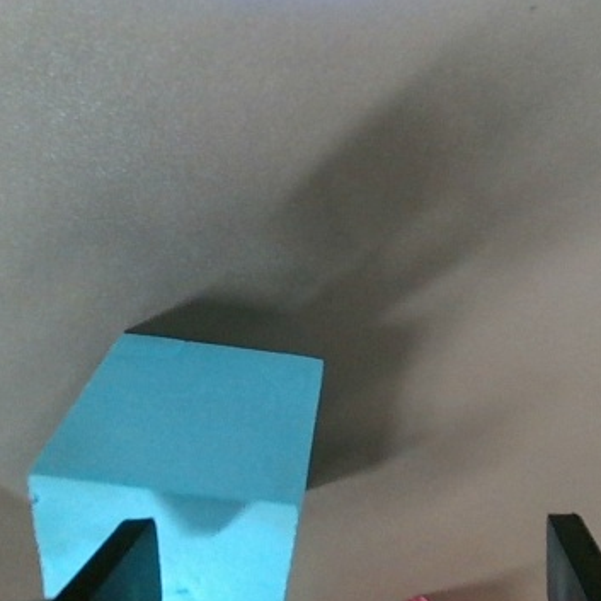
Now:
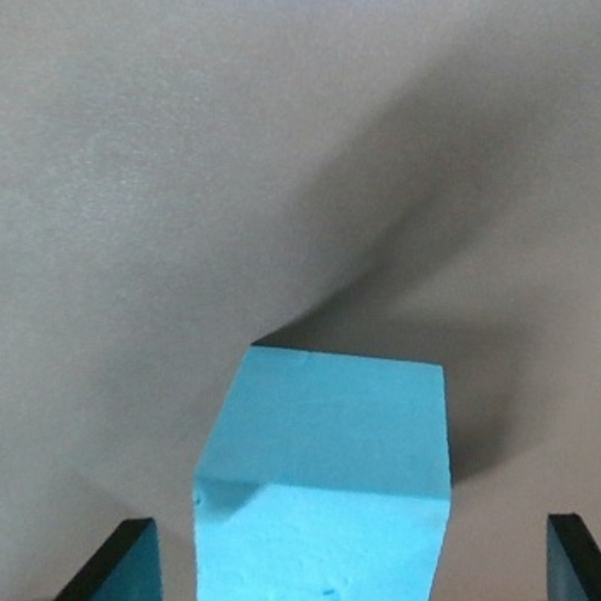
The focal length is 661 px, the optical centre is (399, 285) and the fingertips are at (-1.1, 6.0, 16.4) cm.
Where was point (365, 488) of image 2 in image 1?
[213, 489]
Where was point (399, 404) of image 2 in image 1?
[267, 400]
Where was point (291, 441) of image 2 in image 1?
[144, 438]
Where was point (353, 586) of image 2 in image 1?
[205, 586]
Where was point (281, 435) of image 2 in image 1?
[135, 430]
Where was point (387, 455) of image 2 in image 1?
[242, 455]
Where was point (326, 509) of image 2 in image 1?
[171, 510]
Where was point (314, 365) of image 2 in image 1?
[187, 355]
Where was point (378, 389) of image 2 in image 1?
[250, 383]
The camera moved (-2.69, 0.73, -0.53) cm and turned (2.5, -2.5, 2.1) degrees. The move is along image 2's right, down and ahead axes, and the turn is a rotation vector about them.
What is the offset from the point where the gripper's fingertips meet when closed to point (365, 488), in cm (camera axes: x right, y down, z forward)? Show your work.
In image 1: (213, 489)
Lens distortion: small
Corrected for the turn = (213, 489) rotated by (-2.5, 2.5, -2.1) degrees = (249, 525)
Disparity in x = 249 - 365 = -116 px
Pixels from centre = 249 - 399 = -150 px
Depth = (focal length · move right - pixels from centre · move ahead) / disparity = (661 · (-2.69) - (-150) · (-0.53)) / (-116) = (-1778.09 - 79.5) / (-116) = -1857.59 / (-116) = 16.0 cm
Right of the camera = (x - centre x) · depth / focal length = (365 - 399) · 16.0 / 661 = -0.8 cm
Down from the camera = (y - centre y) · depth / focal length = (488 - 285) · 16.0 / 661 = 4.9 cm
Offset = (right, down, depth) - fingertips = (-0.8, 4.9, 16.0) - (-1.1, 6.0, 16.4) = (0.3, -1.1, -0.4) cm
Between the fingers? maybe
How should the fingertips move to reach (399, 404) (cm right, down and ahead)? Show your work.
In image 1: (267, 400)
Lens distortion: small
Corrected for the turn = (267, 400) rotated by (-2.5, 2.5, -2.1) degrees = (301, 433)
Disparity in x = 301 - 399 = -98 px
Pixels from centre = 301 - 399 = -98 px
Depth = (focal length · move right - pixels from centre · move ahead) / disparity = (661 · (-2.69) - (-98) · (-0.53)) / (-98) = (-1778.09 - 51.94) / (-98) = -1830.03 / (-98) = 18.7 cm
Right of the camera = (x - centre x) · depth / focal length = (399 - 399) · 18.7 / 661 = 0.0 cm
Down from the camera = (y - centre y) · depth / focal length = (404 - 285) · 18.7 / 661 = 3.4 cm
Offset = (right, down, depth) - fingertips = (0.0, 3.4, 18.7) - (-1.1, 6.0, 16.4) = (1.1, -2.6, 2.3) cm
Between the fingers? no
